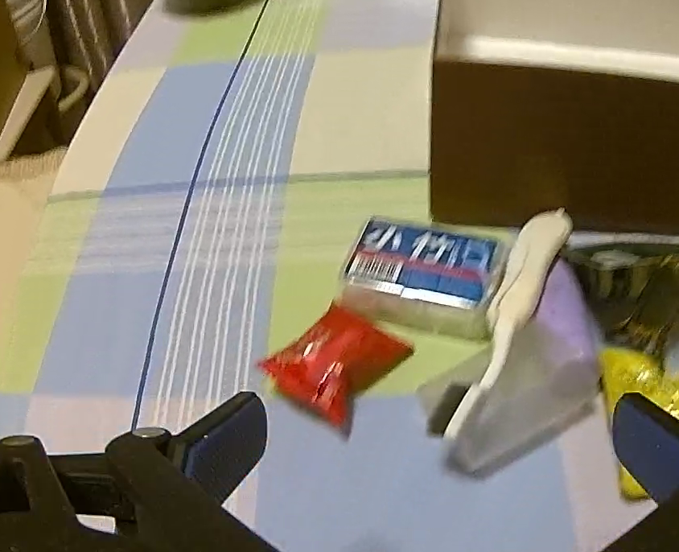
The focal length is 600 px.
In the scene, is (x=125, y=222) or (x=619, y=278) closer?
(x=619, y=278)

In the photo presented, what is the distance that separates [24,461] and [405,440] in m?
0.225

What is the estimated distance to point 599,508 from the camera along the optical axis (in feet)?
0.818

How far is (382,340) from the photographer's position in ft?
1.011

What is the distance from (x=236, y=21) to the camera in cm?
59.1

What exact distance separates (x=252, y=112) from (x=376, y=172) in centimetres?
13.2

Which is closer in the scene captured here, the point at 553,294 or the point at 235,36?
the point at 553,294

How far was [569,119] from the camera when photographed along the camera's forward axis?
0.300 m

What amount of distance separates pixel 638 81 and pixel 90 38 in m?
1.654

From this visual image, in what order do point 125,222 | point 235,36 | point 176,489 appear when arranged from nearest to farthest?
1. point 176,489
2. point 125,222
3. point 235,36

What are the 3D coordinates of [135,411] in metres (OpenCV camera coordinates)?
(-0.115, 0.074, 0.315)

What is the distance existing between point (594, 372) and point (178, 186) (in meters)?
0.313

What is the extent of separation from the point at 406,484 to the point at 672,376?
0.155 metres

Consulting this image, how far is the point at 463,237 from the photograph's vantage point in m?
0.331

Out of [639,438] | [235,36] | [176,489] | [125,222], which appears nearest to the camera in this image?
[176,489]

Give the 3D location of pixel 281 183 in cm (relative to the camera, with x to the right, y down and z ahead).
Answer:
(-4.1, -6.4, 42.0)

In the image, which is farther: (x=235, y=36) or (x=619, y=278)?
(x=235, y=36)

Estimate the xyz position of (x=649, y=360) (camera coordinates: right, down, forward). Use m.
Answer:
(0.162, 0.046, 0.284)

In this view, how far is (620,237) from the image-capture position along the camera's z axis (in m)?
0.359

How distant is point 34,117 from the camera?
1221mm

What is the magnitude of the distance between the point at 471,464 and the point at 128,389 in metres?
0.192

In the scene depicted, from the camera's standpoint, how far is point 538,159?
326mm

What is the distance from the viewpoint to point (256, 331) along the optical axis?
341 mm
